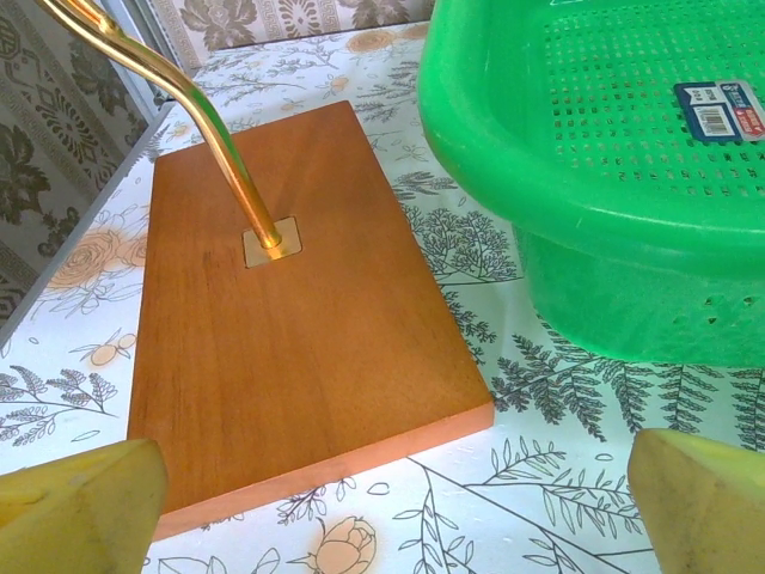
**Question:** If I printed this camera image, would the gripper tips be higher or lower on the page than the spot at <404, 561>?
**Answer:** Higher

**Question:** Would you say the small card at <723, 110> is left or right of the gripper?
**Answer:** right

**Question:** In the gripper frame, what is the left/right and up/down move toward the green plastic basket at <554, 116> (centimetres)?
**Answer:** right by 9.0, up by 4.5

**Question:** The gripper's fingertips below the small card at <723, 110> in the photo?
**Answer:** Yes

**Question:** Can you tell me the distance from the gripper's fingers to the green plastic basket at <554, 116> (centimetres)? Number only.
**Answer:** 22.5

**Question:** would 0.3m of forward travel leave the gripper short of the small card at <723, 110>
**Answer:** No

